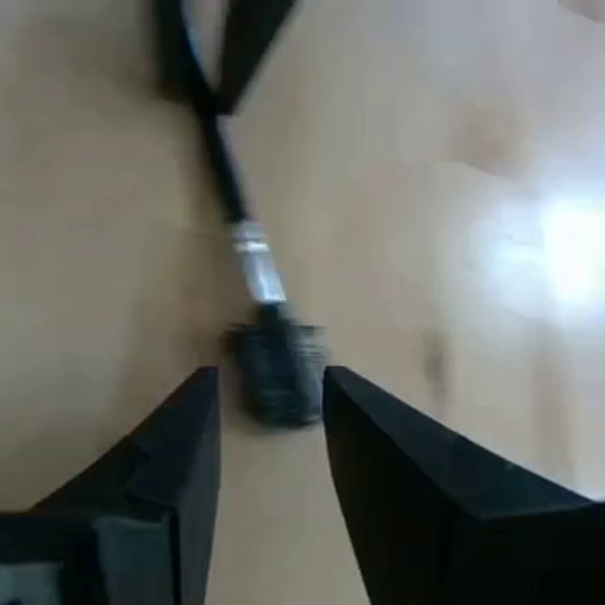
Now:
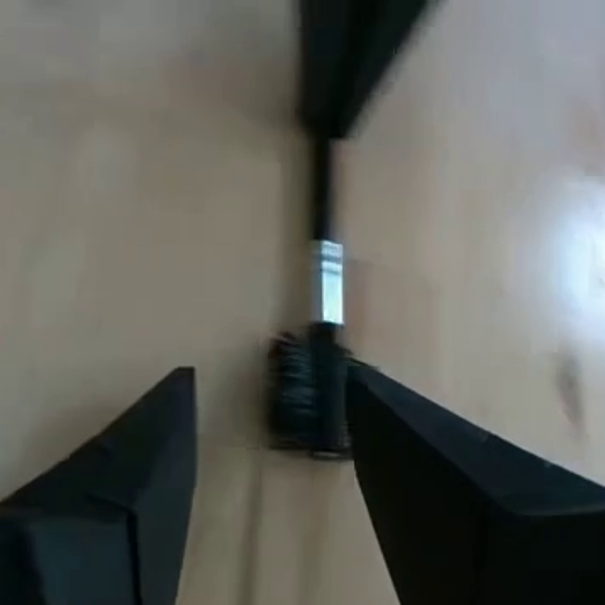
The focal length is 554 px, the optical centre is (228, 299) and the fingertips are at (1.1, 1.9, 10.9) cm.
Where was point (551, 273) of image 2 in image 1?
[427, 256]
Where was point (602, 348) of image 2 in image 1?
[471, 327]
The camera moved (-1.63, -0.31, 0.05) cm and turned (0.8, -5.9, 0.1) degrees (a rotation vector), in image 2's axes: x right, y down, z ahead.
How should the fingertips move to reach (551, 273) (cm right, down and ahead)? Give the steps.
Match in image 1: (427, 256)
Lens distortion: small
Corrected for the turn = (427, 256) rotated by (-0.8, 5.9, -0.1) degrees = (494, 262)
Disparity in x = 494 - 551 = -57 px
Pixels from centre = 494 - 228 = 266 px
Depth = (focal length * move right - pixels from centre * move ahead) / disparity = (554 * (-1.63) - 266 * 0.05) / (-57) = (-903.02 - 13.3) / (-57) = -916.32 / (-57) = 16.1 cm
Right of the camera = (x - centre x) * depth / focal length = (551 - 228) * 16.1 / 554 = 9.4 cm
Down from the camera = (y - centre y) * depth / focal length = (273 - 299) * 16.1 / 554 = -0.8 cm
From the fingertips = (right, down, depth) - fingertips = (9.4, -0.8, 16.1) - (1.1, 1.9, 10.9) = (8.3, -2.7, 5.2) cm
Between the fingers? no
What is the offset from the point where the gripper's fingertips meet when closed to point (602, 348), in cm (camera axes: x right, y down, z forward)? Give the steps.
Match in image 1: (471, 327)
Lens distortion: small
Corrected for the turn = (471, 327) rotated by (-0.8, 5.9, -0.1) degrees = (543, 336)
Disparity in x = 543 - 602 = -59 px
Pixels from centre = 543 - 228 = 315 px
Depth = (focal length * move right - pixels from centre * move ahead) / disparity = (554 * (-1.63) - 315 * 0.05) / (-59) = (-903.02 - 15.75) / (-59) = -918.77 / (-59) = 15.6 cm
Right of the camera: about 10.7 cm
Down from the camera: about 1.4 cm
From the fingertips = (right, down, depth) - fingertips = (10.7, 1.4, 15.6) - (1.1, 1.9, 10.9) = (9.6, -0.5, 4.7) cm
Between the fingers? no
